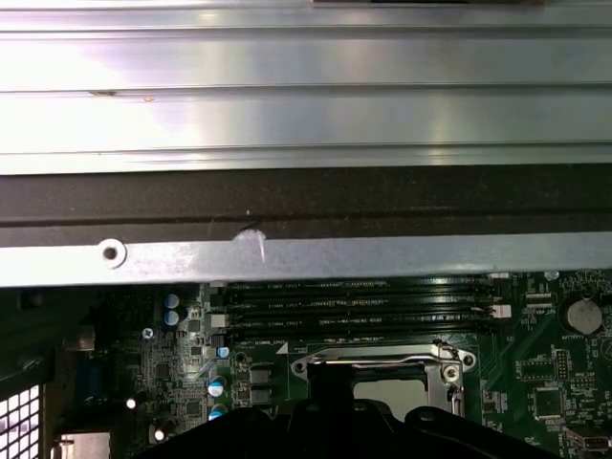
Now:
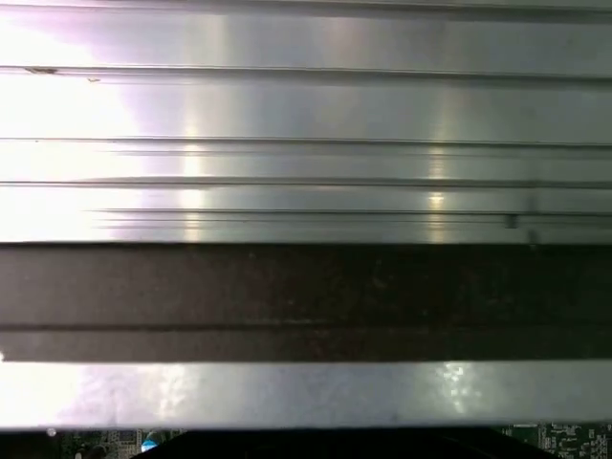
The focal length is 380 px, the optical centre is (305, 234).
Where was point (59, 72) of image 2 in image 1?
[118, 93]
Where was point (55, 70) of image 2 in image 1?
[115, 92]
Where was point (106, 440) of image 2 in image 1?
[175, 414]
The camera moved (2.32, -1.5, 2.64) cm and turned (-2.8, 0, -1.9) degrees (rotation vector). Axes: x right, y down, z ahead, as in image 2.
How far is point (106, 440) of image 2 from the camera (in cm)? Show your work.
Same point in image 1: (175, 414)
Lens distortion: small
With the camera's turn undone = (175, 414) rotated by (2.8, 0, 1.9) degrees = (172, 387)
Disparity in x = 172 - 106 = 66 px
Pixels from centre = 172 - 305 = -133 px
Depth = (focal length × move right - pixels from centre × move ahead) / disparity = (380 × 2.32 - (-133) × 2.64) / 66 = (881.6 - (-351.12)) / 66 = 1232.72 / 66 = 18.7 cm
